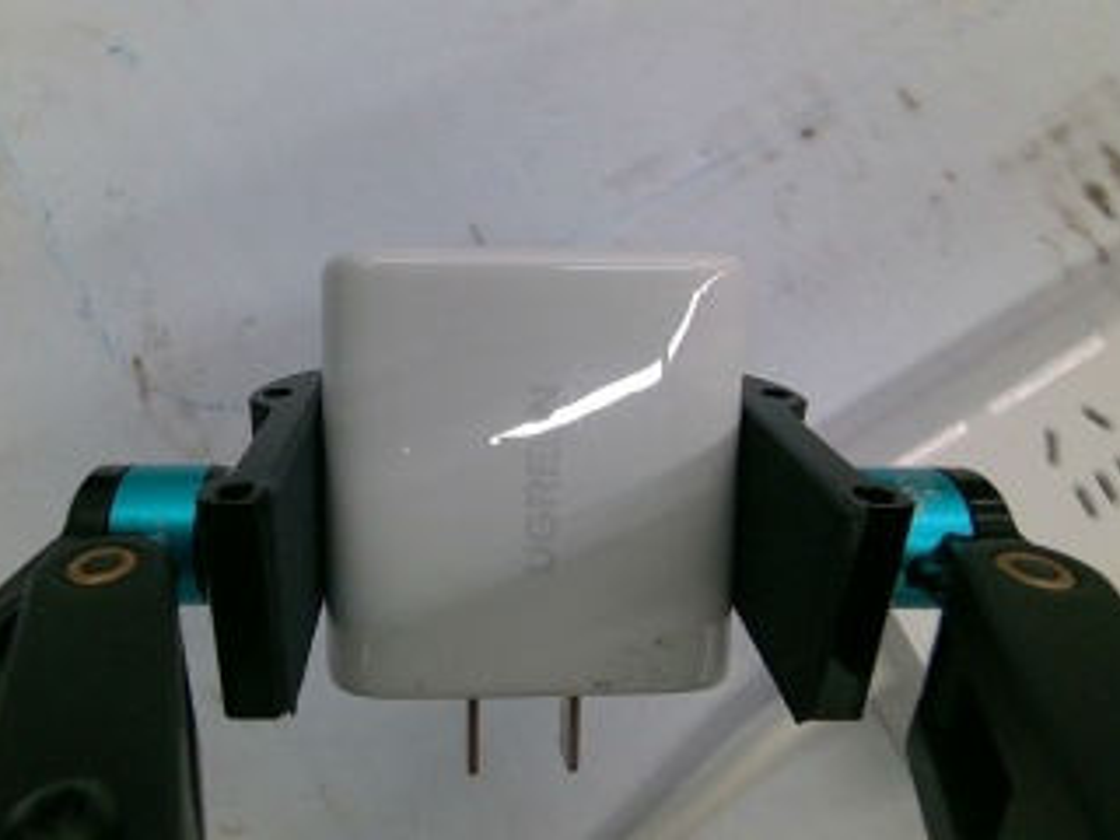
The white charger width? Use a full sentence. -> To fit around the white charger, the fingers should spread 1.9 in.
